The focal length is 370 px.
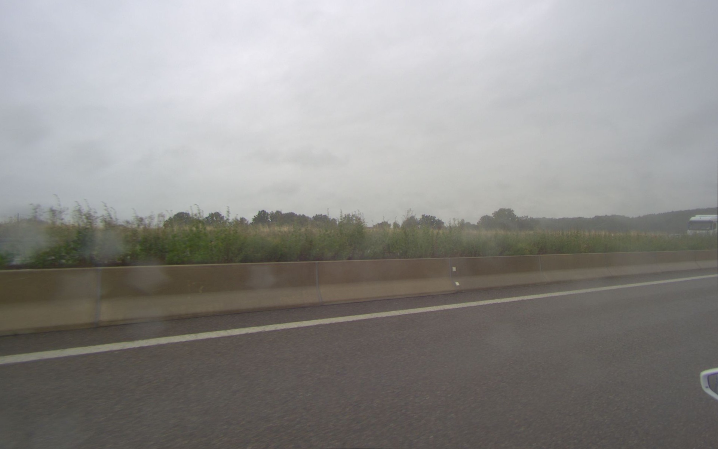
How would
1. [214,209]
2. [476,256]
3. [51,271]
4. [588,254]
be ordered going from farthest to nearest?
1. [588,254]
2. [476,256]
3. [214,209]
4. [51,271]

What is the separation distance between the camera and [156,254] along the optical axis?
21.6 feet

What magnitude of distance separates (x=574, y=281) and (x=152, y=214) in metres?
10.8

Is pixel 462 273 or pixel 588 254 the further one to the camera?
pixel 588 254

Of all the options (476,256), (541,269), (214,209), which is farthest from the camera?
(541,269)

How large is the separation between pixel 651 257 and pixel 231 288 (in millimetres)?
15524

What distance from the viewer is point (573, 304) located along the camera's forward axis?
24.1ft

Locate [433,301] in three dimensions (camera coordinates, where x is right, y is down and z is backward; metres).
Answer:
(1.46, 1.45, -7.52)

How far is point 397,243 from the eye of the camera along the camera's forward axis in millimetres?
8877

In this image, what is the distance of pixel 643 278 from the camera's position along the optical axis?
449 inches

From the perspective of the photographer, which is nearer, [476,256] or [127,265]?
[127,265]

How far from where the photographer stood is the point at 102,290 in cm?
549

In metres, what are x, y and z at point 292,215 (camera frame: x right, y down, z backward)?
(-1.45, -0.23, -7.73)

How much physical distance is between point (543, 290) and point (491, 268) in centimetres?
131

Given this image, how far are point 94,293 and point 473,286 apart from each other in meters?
7.65

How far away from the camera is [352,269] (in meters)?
7.64

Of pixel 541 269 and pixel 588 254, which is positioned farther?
pixel 588 254

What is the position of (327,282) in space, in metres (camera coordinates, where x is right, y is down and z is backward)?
(-0.67, 1.05, -7.30)

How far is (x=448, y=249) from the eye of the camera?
1001 cm

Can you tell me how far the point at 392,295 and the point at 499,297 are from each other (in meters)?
2.35

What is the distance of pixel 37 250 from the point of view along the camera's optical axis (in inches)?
237

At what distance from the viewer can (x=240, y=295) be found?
21.2 ft

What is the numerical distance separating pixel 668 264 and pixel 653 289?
23.3ft
